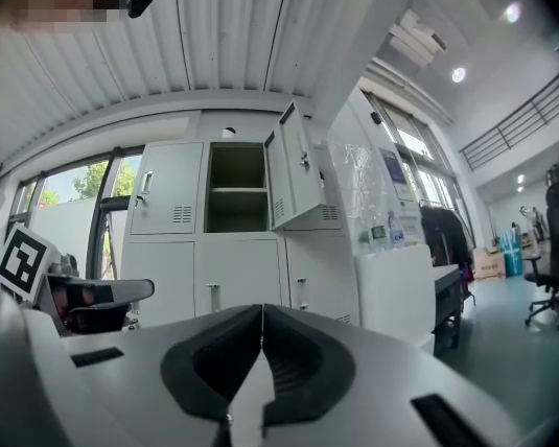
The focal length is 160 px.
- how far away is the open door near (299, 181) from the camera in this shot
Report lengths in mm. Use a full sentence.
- The range from the camera to the open door near (299, 181) is 465 mm.
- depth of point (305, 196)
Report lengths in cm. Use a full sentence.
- Point (305, 196) appears at a camera distance of 43.3 cm.
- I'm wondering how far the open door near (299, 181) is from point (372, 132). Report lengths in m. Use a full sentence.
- A string stretched from point (372, 132) to the open door near (299, 181) would measure 2.009 m.
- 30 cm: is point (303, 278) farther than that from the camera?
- yep
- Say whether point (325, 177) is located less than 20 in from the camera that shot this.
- nope
